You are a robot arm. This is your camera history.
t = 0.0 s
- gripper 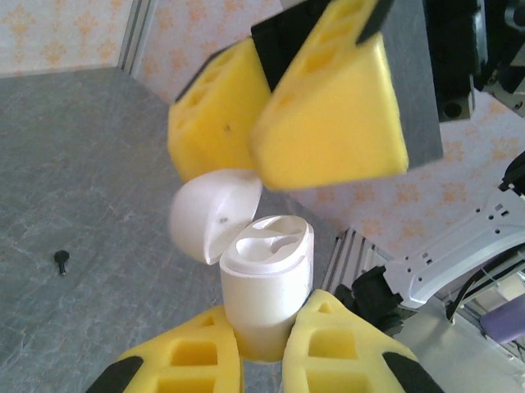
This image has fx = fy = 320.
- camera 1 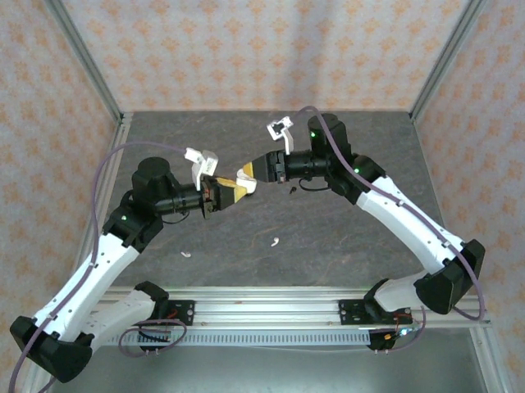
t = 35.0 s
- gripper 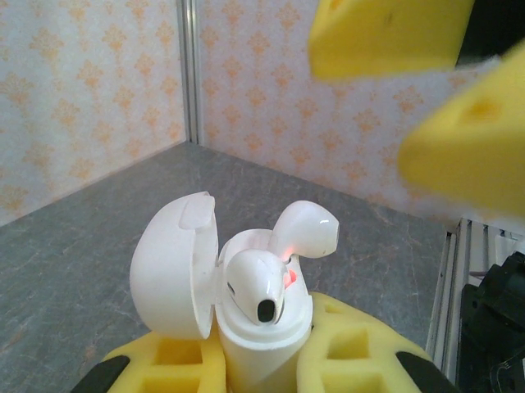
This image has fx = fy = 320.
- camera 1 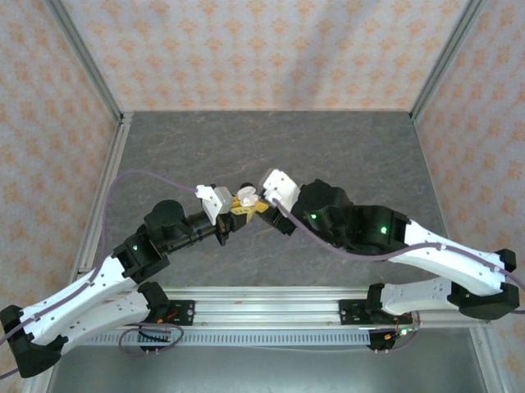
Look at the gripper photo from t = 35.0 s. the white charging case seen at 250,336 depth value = 7 cm
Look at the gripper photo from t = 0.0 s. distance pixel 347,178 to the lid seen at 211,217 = 3 cm
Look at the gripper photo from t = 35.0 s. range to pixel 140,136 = 81 cm
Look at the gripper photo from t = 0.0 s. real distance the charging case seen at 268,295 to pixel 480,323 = 96 cm
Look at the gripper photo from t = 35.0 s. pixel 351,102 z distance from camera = 70 cm
